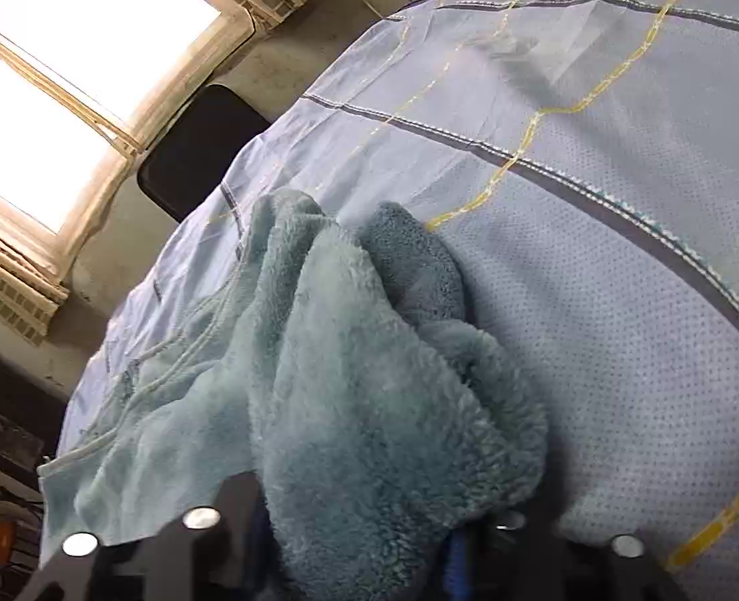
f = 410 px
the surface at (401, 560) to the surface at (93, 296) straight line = 159.7 centimeters
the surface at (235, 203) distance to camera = 44.0 centimeters
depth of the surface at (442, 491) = 7.7 centimeters
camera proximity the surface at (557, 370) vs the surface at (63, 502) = the surface at (557, 370)
